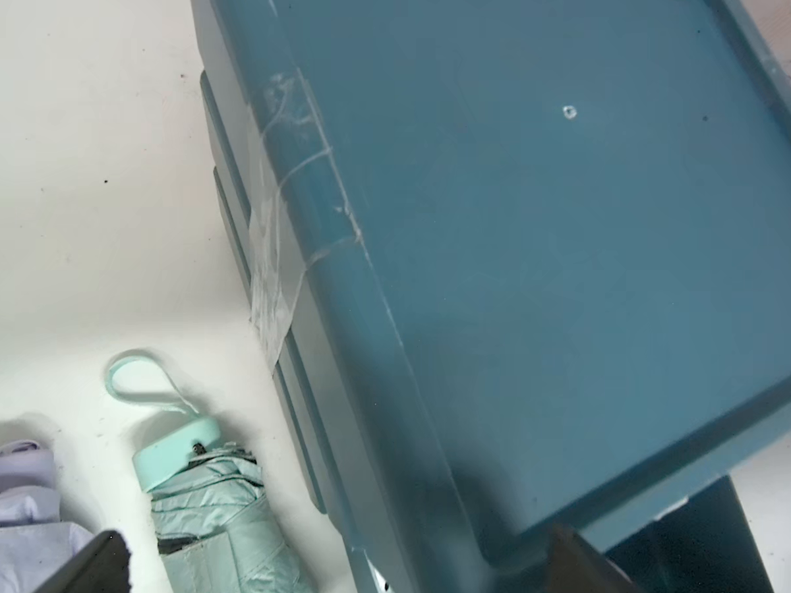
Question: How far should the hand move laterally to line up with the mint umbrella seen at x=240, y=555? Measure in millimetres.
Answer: 57 mm to the left

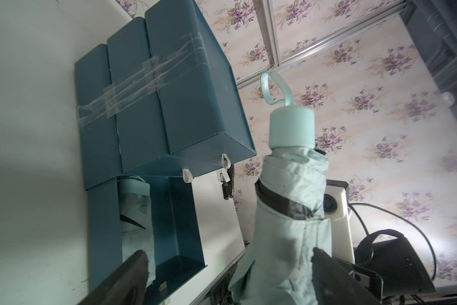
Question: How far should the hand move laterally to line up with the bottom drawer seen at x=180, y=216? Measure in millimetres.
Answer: 119 mm to the left

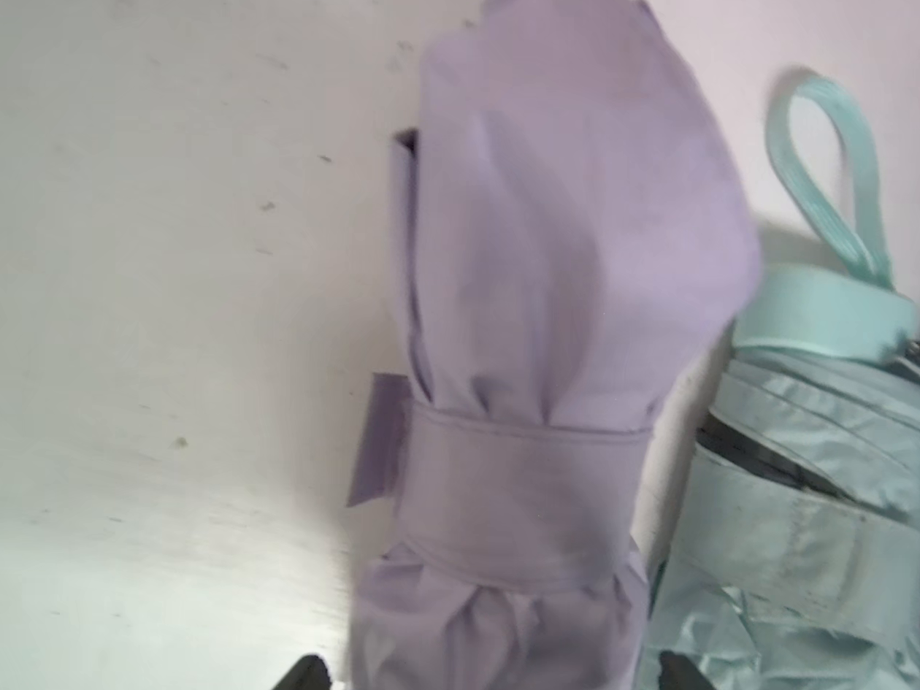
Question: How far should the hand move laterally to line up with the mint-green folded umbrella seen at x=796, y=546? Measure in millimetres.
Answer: 81 mm to the right

